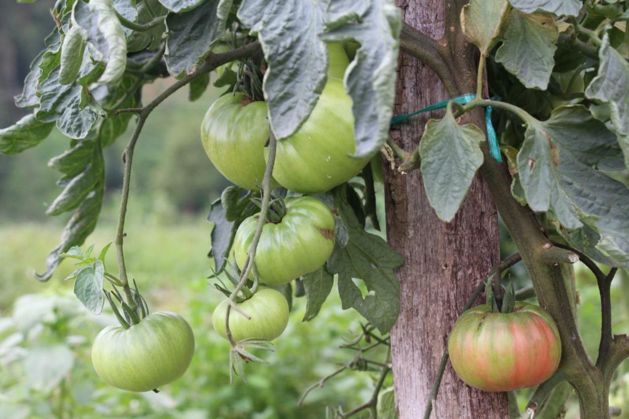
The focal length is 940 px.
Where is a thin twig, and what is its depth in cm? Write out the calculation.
Location: (255, 235)
Edges: (233, 347), (274, 135)
Size in pixels = √((274 - 233)² + (347 - 135)²) = 216 px
Physical size ≈ 14.8 cm
Depth = focal length × physical size / size in pixels = 940 × 14.8 / 216 = 64.4 cm
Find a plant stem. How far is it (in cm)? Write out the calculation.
Location: (138, 129)
Edges: (127, 303), (210, 54)
Size in pixels = √((210 - 127)² + (303 - 54)²) = 262 px
Physical size ≈ 20.0 cm
Depth = focal length × physical size / size in pixels = 940 × 20.0 / 262 = 71.8 cm
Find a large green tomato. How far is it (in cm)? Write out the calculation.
Location: (320, 147)
Edges: (298, 190), (346, 94)
Size in pixels = √((346 - 298)² + (190 - 94)²) = 107 px
Physical size ≈ 7.6 cm
Depth = focal length × physical size / size in pixels = 940 × 7.6 / 107 = 66.8 cm
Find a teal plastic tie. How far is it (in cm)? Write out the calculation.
Location: (462, 102)
Edges: (394, 116), (495, 129)
Size in pixels = √((495 - 394)² + (129 - 116)²) = 102 px
Physical size ≈ 7.5 cm
Depth = focal length × physical size / size in pixels = 940 × 7.5 / 102 = 69.1 cm
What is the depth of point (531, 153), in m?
0.634
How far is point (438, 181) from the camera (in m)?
0.611
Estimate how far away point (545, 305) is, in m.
0.704
